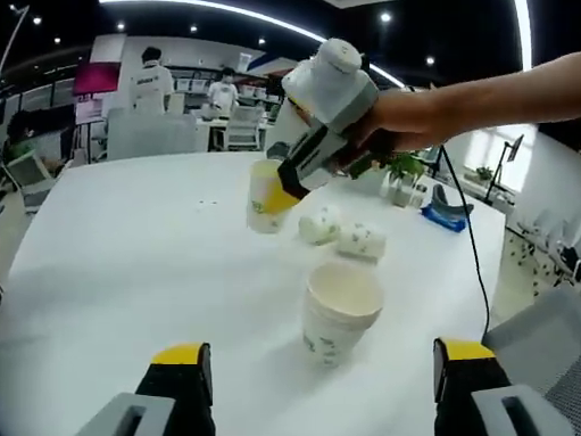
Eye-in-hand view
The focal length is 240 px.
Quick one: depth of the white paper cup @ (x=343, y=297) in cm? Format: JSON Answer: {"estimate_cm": 19.9}
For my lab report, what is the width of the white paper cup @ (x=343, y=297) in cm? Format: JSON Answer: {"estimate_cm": 6.3}
